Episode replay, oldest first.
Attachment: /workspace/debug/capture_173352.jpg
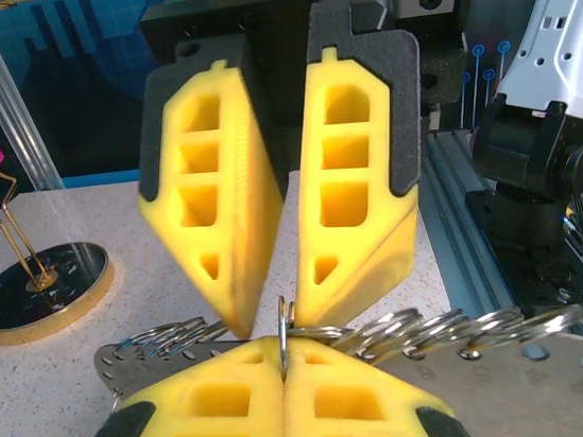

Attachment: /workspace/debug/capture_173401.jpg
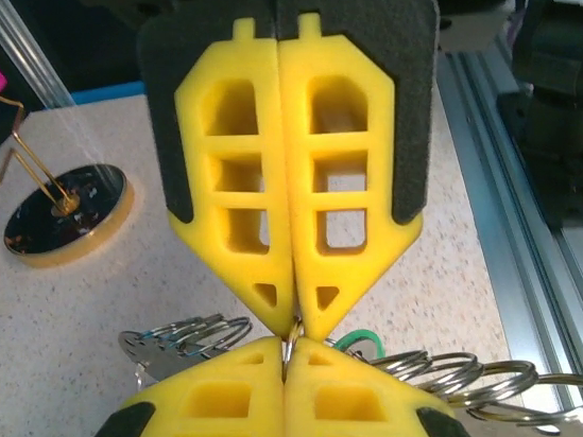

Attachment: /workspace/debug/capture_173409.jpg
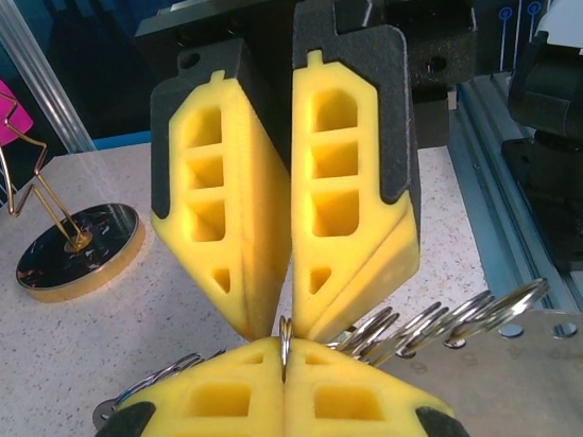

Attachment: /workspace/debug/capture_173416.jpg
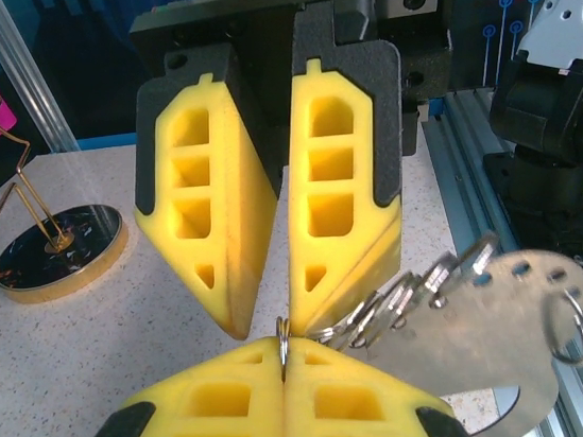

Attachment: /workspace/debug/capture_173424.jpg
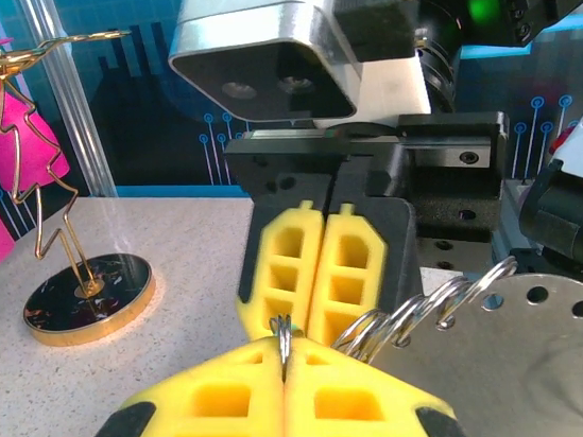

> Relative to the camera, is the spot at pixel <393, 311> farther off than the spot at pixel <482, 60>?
no
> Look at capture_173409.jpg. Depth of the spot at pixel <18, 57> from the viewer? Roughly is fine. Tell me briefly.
Roughly 28 inches from the viewpoint.
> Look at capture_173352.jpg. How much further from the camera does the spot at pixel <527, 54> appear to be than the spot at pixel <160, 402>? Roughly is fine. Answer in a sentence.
That's about 11 inches.
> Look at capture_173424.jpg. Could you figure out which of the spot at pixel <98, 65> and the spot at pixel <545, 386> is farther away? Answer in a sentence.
The spot at pixel <98, 65> is the more distant one.
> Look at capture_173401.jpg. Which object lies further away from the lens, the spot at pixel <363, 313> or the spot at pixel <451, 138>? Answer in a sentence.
I think the spot at pixel <451, 138>.
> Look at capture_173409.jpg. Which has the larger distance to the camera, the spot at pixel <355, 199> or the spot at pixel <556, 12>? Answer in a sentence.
The spot at pixel <556, 12> is the more distant one.
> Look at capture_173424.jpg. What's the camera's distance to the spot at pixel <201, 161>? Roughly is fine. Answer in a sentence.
It's about 32 inches away.
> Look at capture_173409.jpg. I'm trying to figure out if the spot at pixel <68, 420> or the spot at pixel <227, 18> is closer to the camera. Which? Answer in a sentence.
Pretty sure it's the spot at pixel <227, 18>.
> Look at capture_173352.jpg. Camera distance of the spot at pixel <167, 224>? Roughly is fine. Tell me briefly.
About 4 inches from the camera.
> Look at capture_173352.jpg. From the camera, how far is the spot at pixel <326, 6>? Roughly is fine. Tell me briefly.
4 inches.
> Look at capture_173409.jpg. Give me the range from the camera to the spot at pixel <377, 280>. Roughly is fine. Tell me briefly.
Somewhere near 4 inches.
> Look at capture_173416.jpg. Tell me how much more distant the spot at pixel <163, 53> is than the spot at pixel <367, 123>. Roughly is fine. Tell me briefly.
1 inch.
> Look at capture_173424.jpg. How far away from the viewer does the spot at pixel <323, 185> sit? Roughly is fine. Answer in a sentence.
Its depth is about 6 inches.
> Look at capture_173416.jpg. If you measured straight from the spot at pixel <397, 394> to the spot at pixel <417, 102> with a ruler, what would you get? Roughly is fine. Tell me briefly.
approx 4 inches
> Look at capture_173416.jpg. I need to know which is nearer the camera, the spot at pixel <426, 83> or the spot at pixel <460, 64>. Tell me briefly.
The spot at pixel <426, 83>.
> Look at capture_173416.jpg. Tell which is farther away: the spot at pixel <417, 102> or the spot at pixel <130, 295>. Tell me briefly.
Probably the spot at pixel <130, 295>.
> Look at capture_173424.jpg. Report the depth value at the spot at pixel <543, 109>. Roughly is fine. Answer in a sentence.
That's 24 inches.
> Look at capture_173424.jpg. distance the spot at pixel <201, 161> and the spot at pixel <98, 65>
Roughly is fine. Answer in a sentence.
It comes to 10 inches.
